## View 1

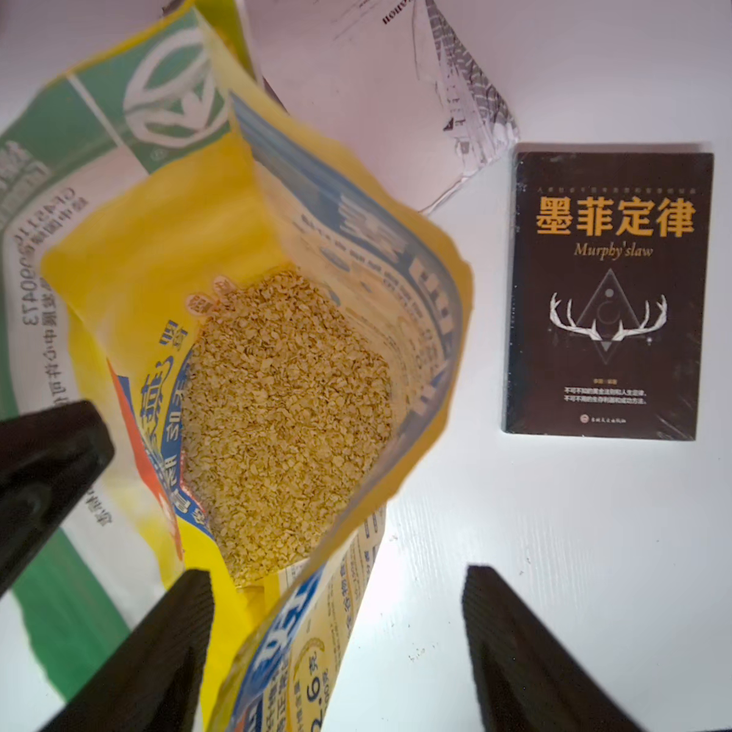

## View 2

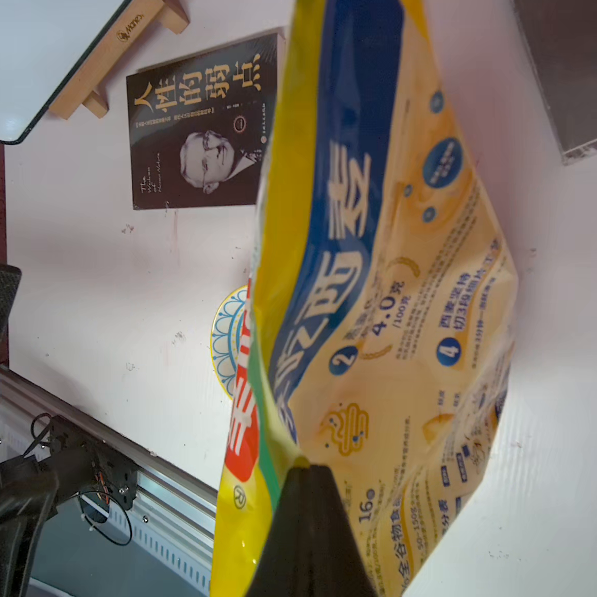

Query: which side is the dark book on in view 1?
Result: Right
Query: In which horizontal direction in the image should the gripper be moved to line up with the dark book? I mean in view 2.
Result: Left
